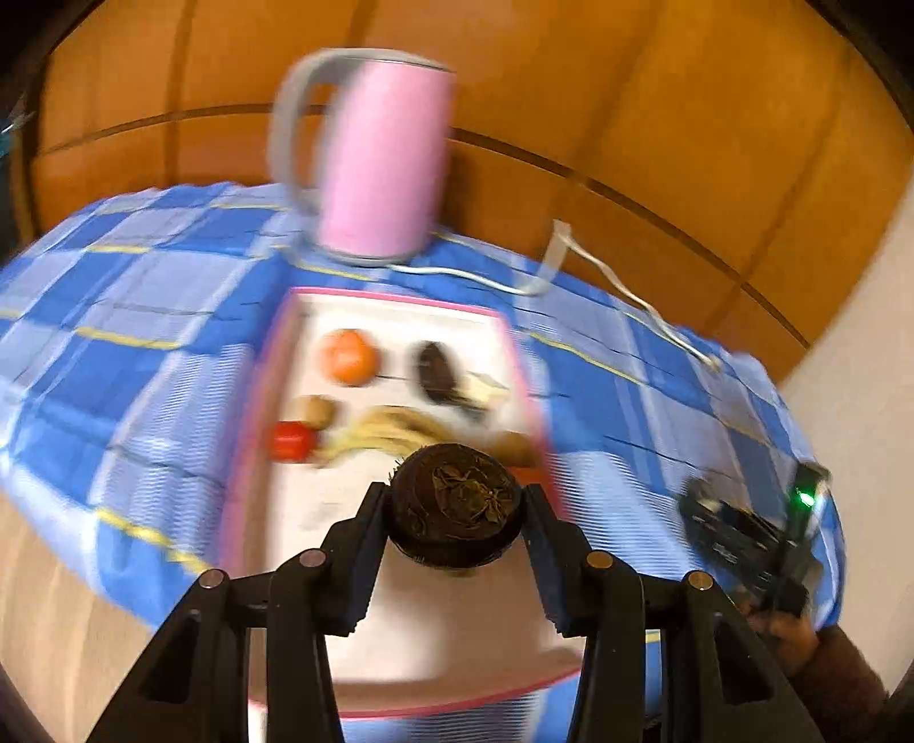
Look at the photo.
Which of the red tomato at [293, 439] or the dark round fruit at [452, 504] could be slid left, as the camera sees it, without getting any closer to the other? the red tomato
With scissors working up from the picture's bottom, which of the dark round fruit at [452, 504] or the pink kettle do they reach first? the dark round fruit
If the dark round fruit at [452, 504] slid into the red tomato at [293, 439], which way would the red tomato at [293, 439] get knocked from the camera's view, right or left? left
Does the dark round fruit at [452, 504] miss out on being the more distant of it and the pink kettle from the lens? yes
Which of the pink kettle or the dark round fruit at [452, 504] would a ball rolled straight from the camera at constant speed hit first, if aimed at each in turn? the dark round fruit
